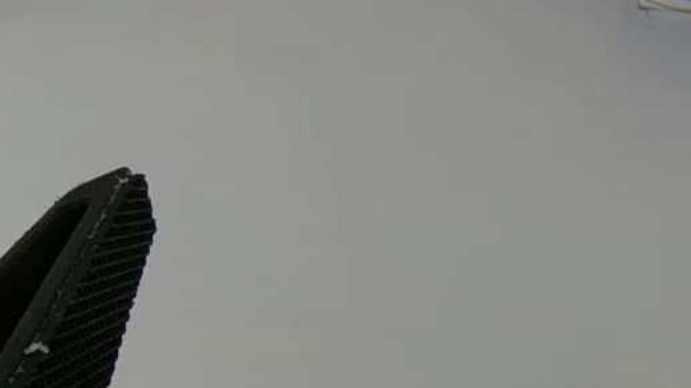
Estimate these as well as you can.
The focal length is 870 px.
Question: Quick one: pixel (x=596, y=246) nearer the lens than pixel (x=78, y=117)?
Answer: yes

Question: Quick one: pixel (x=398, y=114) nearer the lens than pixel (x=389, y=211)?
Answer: no

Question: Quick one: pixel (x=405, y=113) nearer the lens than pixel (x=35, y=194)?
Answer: no

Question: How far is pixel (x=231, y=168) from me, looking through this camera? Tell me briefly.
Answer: The distance from the camera to pixel (x=231, y=168) is 35.8 centimeters.

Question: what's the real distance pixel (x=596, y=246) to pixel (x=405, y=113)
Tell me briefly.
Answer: Straight-line distance, pixel (x=596, y=246) to pixel (x=405, y=113): 11.4 centimeters.

